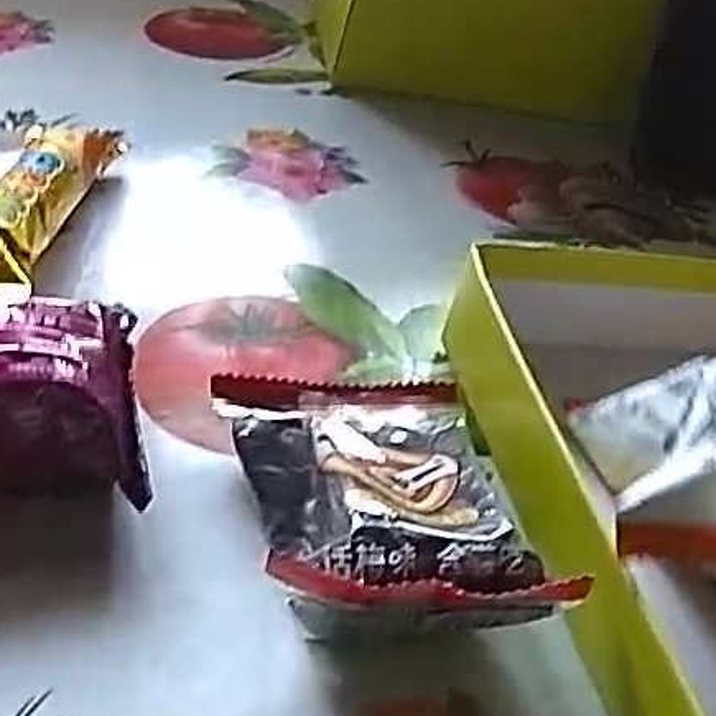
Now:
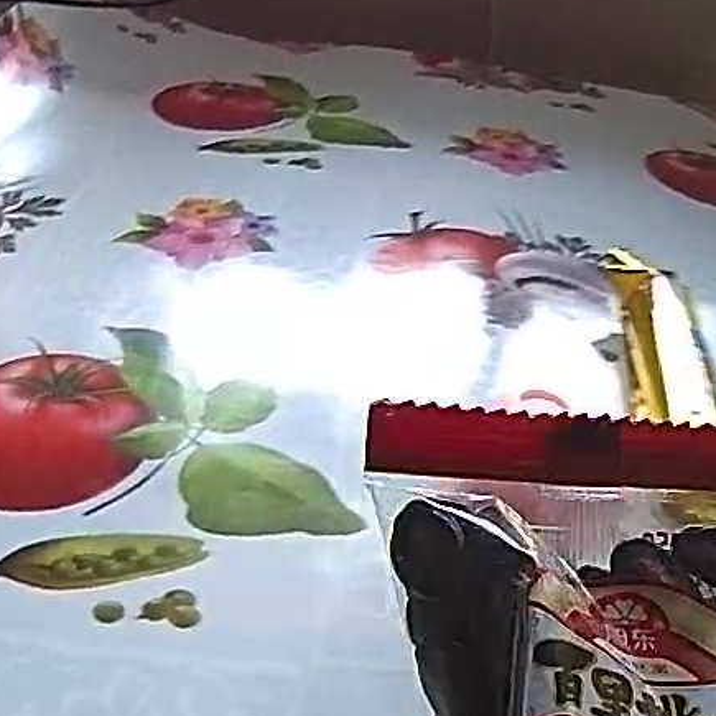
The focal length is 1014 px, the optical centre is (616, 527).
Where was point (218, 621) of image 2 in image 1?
out of view
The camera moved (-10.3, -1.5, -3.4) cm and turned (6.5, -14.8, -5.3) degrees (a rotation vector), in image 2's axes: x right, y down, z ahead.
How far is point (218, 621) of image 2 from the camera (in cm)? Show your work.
Same point in image 1: out of view, so can't triangulate
Depth ≈ 22.0 cm
